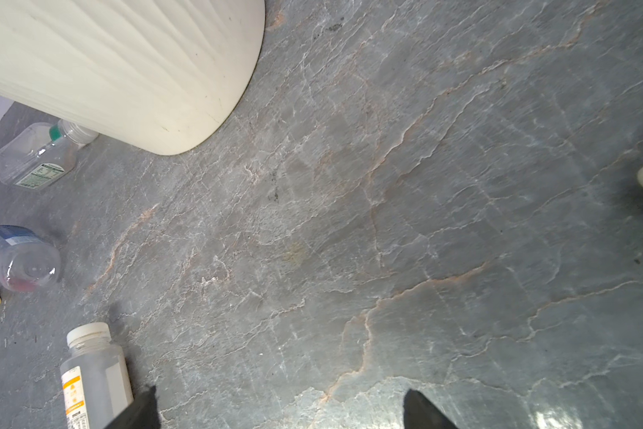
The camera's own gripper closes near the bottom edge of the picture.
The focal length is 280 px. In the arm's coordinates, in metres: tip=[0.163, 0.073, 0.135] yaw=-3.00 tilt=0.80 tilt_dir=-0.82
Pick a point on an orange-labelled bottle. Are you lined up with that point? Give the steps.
Orange-labelled bottle: pixel (94, 386)
Spot straight below the gripper: (366, 345)
Gap right in the image ≈ -0.260 m
Gap up in the image ≈ -0.051 m
Image right, in the arm's axes = (cos(yaw), sin(yaw)) = (cos(-3.00), sin(-3.00)) = (-0.990, -0.141)
Image up, in the arm's axes = (-sin(yaw), cos(yaw)) = (0.141, -0.990)
Move = gap right × image right + gap up × image up = -0.260 × (-0.990, -0.141) + (-0.051) × (0.141, -0.990) = (0.250, 0.087) m
Target = tip + move = (0.163, 0.073) + (0.250, 0.087) = (0.413, 0.160) m
Distance to move = √(0.250² + 0.087²) = 0.265 m
Lined up (within 0.02 m)? 0.265 ≥ 0.02, so no
